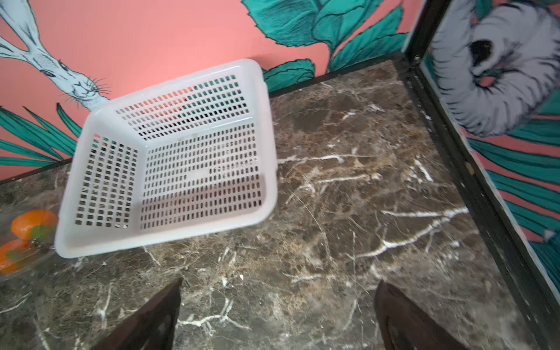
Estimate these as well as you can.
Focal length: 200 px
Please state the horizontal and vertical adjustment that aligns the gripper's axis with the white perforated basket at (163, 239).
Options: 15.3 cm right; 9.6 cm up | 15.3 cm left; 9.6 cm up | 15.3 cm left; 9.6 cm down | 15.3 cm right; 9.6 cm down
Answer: 15.3 cm left; 9.6 cm down
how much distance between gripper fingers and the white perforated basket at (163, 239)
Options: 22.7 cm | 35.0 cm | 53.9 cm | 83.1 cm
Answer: 22.7 cm
